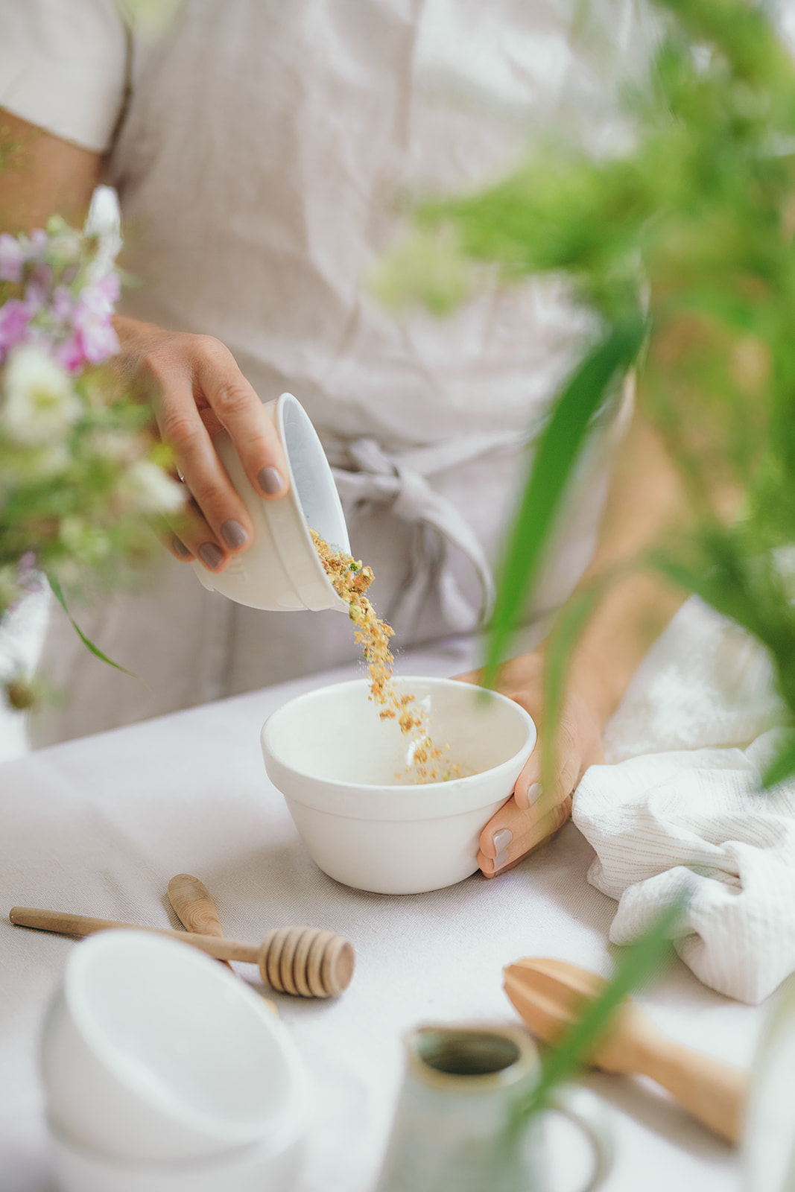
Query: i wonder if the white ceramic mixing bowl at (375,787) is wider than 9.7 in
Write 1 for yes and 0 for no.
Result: 0
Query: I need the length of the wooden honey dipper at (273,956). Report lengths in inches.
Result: approx. 5.7 in
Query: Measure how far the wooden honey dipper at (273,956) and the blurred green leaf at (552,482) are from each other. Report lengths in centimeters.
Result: approx. 26.2 cm
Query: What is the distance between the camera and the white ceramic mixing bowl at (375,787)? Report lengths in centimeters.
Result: approx. 57.1 cm
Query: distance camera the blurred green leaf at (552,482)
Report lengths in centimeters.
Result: approx. 37.5 cm
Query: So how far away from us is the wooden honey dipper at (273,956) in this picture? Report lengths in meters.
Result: approx. 0.537 m
